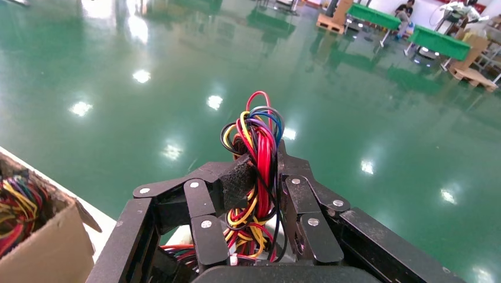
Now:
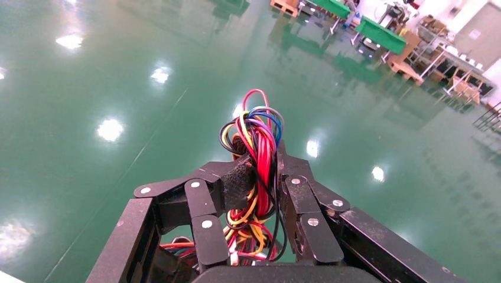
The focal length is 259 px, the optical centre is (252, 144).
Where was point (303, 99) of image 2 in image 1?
[352, 112]
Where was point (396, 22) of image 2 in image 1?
[457, 26]
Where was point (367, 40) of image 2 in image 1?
[423, 49]
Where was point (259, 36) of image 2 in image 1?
[306, 56]
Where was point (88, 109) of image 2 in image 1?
[158, 127]
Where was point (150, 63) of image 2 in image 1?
[207, 89]
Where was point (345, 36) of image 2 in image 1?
[398, 48]
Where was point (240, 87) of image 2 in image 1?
[290, 106]
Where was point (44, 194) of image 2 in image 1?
[124, 193]
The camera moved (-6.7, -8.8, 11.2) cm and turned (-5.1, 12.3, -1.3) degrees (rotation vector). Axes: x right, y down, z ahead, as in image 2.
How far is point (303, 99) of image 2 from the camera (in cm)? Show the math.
Match in image 1: (352, 112)
Lens distortion: small
Corrected for the turn = (352, 112) rotated by (5.1, -12.3, 1.3) degrees = (294, 92)
Shift in x = 294 - 303 = -9 px, too small to triangulate
Depth ≈ 244.1 cm
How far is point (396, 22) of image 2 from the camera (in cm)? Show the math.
Match in image 1: (457, 26)
Lens distortion: small
Corrected for the turn = (457, 26) rotated by (5.1, -12.3, 1.3) degrees = (387, 19)
Shift in x = 387 - 396 = -9 px, too small to triangulate
Depth ≈ 397.0 cm
